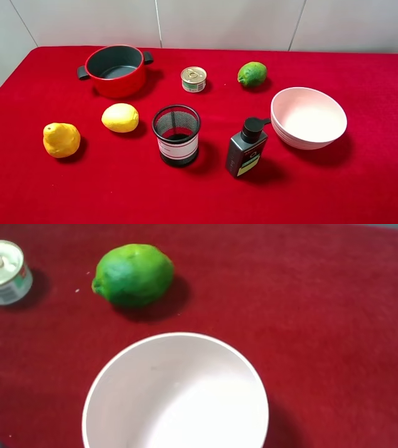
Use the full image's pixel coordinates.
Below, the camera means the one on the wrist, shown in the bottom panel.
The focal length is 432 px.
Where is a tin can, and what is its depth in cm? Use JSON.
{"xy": [12, 263], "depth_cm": 45.7}
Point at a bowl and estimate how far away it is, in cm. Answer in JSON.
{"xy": [113, 383], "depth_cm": 37.9}
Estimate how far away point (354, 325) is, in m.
0.469
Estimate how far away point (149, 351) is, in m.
0.392
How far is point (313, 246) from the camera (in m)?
0.519
